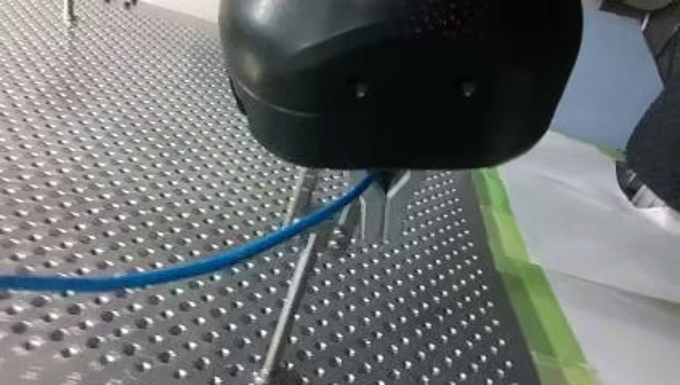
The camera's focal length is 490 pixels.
Distance from camera to point 64,166 minus distance to the thin upright post at 287,305: what is it?
a: 1012 millimetres
b: 269 millimetres
c: 522 millimetres
d: 139 millimetres
Answer:
d: 139 millimetres
Distance from camera to point 488,352 minus distance to point 292,355: what is it?
a: 253 millimetres
b: 555 millimetres
c: 115 millimetres
d: 52 millimetres
Answer:
d: 52 millimetres
Distance from camera to point 103,39 minus distance to point 236,244: what is it?
a: 365 millimetres
b: 240 millimetres
c: 158 millimetres
d: 104 millimetres
Answer:
b: 240 millimetres
Distance from camera to point 149,48 minus distance to point 473,332: what is it?
a: 74 millimetres
b: 40 millimetres
c: 139 millimetres
d: 260 millimetres
Answer:
d: 260 millimetres
Now find how far the thin upright post at 287,305 is from point 473,332.
a: 401 millimetres
b: 270 millimetres
c: 595 millimetres
d: 181 millimetres
Answer:
d: 181 millimetres
Estimate the true distance between point 149,48 and point 488,352.
a: 1146 millimetres
b: 549 millimetres
Answer:
b: 549 millimetres
